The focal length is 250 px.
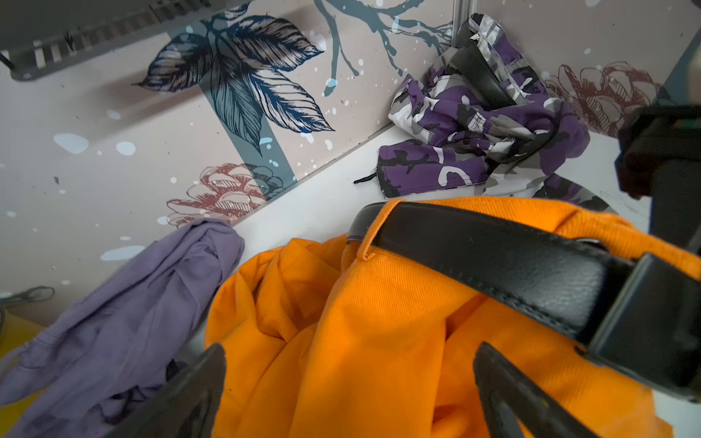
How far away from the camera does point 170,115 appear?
0.426 metres

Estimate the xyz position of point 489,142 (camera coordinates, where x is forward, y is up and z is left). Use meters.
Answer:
(0.467, 0.127, -0.267)

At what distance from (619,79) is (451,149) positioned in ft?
1.096

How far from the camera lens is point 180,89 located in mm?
417

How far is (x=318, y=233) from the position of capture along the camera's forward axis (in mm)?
476

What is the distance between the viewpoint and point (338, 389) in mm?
149

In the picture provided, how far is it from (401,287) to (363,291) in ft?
0.074

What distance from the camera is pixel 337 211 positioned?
1.652ft

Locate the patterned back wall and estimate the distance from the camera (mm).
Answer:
(114,152), 406 mm

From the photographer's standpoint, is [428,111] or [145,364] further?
[428,111]

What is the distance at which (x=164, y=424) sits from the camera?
0.213 feet

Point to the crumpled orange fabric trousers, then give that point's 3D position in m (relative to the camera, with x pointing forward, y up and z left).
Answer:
[378, 342], at (0.145, -0.071, -0.018)

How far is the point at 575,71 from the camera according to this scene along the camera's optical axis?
526 mm

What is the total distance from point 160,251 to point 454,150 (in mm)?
555

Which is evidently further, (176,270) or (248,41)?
(248,41)

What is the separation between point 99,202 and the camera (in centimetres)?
42.4

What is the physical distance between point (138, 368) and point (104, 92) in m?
0.369

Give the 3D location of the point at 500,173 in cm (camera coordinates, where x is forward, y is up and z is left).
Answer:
(43.3, 6.6, -26.6)

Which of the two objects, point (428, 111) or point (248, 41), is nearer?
point (248, 41)
